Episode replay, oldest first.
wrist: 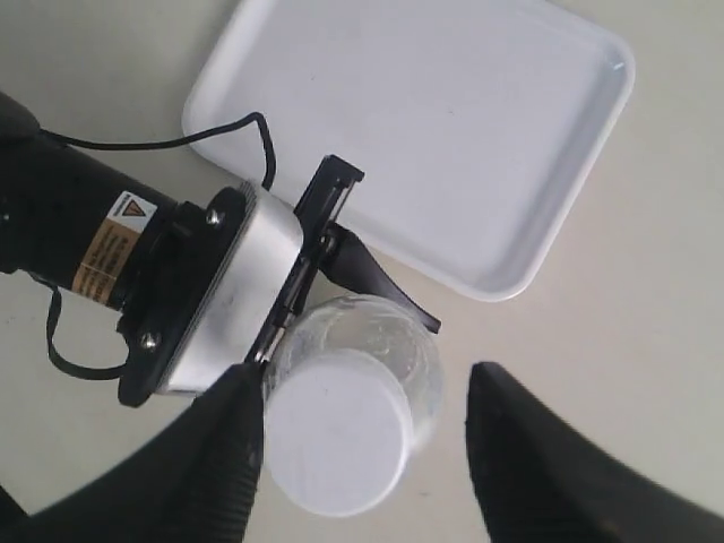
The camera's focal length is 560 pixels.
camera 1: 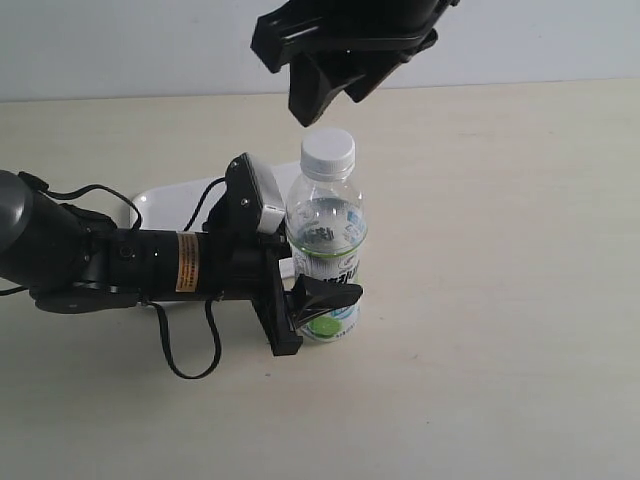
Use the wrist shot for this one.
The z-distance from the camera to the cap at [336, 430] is 14.3 cm.
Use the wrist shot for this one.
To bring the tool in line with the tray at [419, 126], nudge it right.
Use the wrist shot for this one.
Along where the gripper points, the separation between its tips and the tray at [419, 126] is 28.6 cm.
